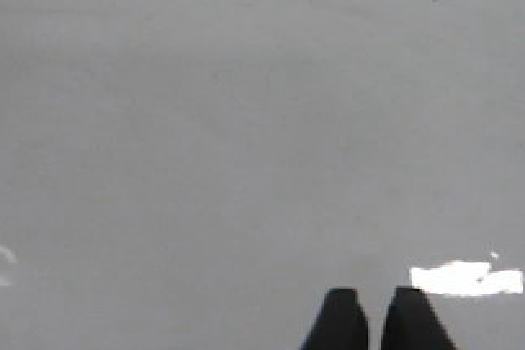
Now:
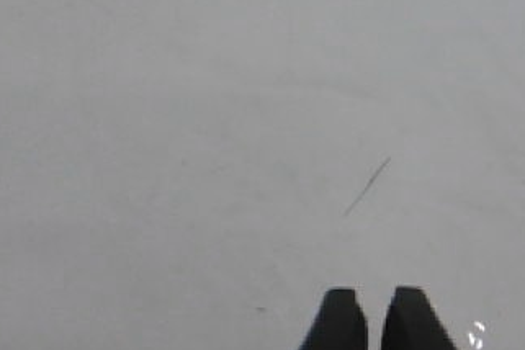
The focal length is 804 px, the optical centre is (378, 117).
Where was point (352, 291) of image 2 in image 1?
on the gripper
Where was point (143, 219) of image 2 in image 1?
out of view
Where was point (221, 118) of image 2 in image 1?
out of view
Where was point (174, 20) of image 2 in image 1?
out of view
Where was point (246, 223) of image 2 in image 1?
out of view
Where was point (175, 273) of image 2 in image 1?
out of view
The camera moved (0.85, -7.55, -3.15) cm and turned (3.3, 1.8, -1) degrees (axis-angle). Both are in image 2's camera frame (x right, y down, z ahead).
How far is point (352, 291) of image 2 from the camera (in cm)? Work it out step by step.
In image 1: it moves with the camera, so can't triangulate
Depth ≈ 11.1 cm
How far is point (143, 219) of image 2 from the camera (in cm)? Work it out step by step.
In image 1: out of view, so can't triangulate
Depth ≈ 19.3 cm
